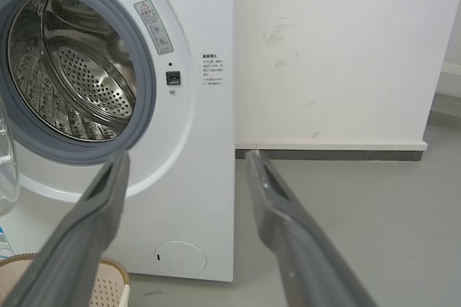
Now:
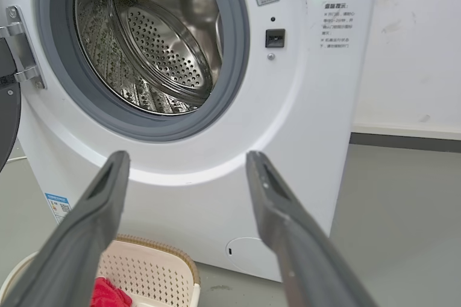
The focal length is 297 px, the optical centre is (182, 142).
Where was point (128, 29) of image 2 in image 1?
[59, 66]
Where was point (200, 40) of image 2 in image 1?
[126, 75]
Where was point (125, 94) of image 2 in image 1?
[58, 125]
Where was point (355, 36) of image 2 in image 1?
[225, 76]
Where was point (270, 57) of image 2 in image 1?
[171, 92]
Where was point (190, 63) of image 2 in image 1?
[119, 95]
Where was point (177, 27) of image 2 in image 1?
[105, 64]
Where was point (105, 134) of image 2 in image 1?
[39, 161]
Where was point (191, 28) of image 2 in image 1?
[117, 65]
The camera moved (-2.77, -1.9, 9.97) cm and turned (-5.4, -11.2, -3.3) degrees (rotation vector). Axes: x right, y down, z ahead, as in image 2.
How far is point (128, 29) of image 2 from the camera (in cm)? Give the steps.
Match in image 1: (59, 66)
Lens distortion: small
With the camera's turn undone = (59, 66) rotated by (5.4, 11.2, 3.3) degrees = (125, 35)
Disparity in y = 35 − 29 = 6 px, too small to triangulate
Depth ≈ 80.8 cm
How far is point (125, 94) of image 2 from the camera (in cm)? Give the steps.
Match in image 1: (58, 125)
Lens distortion: small
With the camera's turn undone = (58, 125) rotated by (5.4, 11.2, 3.3) degrees = (123, 93)
Disparity in x = 123 − 125 = -2 px, too small to triangulate
Depth ≈ 62.0 cm
